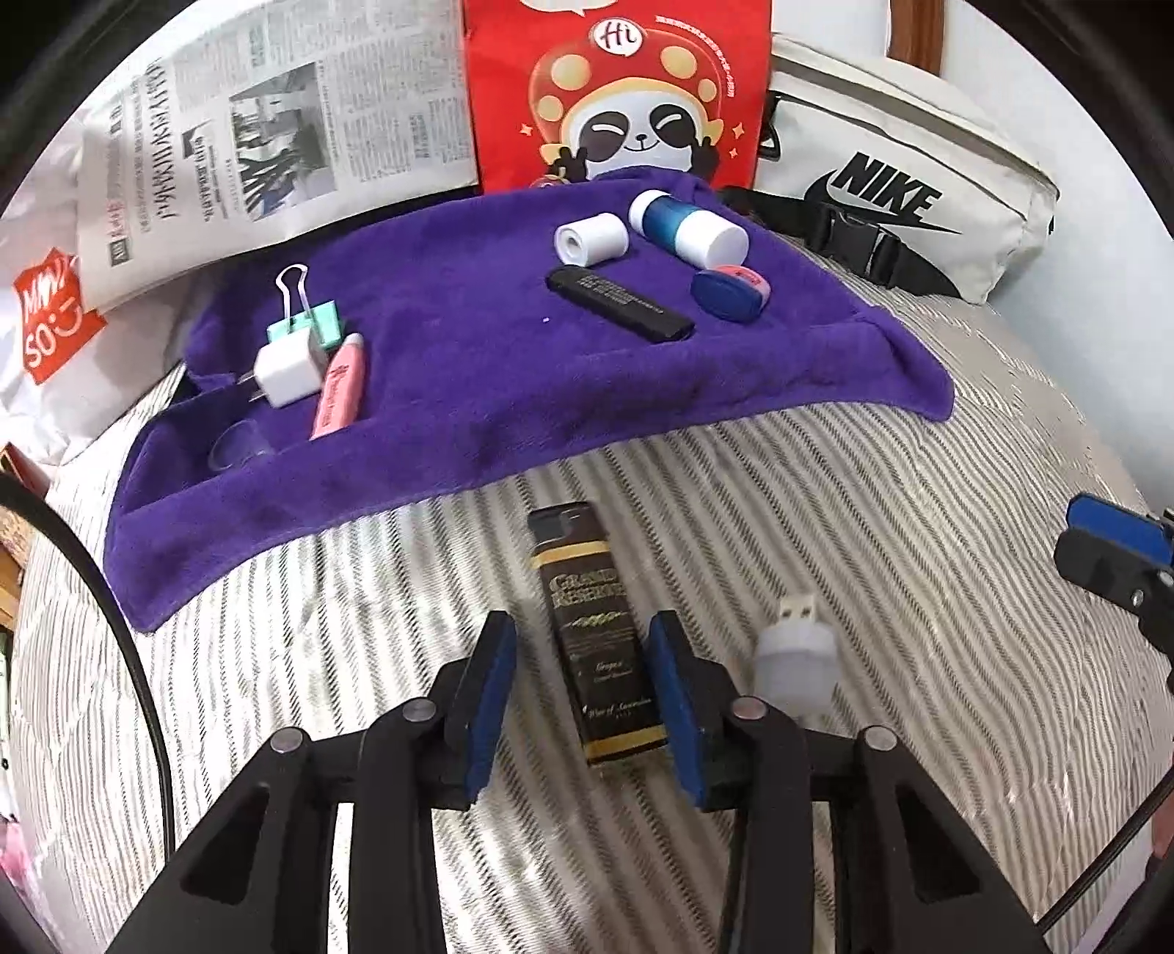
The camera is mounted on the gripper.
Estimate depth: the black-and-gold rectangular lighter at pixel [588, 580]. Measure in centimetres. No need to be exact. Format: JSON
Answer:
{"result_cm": 12}
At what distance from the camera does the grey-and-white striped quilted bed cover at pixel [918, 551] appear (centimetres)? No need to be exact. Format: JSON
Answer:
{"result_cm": 14}
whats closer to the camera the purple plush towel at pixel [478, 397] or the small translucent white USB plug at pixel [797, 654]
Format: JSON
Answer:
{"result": "small translucent white USB plug"}
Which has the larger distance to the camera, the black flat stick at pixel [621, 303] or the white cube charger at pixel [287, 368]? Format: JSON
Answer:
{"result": "black flat stick"}
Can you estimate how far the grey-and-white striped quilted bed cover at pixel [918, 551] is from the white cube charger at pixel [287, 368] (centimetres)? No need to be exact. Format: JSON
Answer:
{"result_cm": 27}
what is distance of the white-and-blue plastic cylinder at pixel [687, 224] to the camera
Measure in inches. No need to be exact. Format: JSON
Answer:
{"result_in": 8}
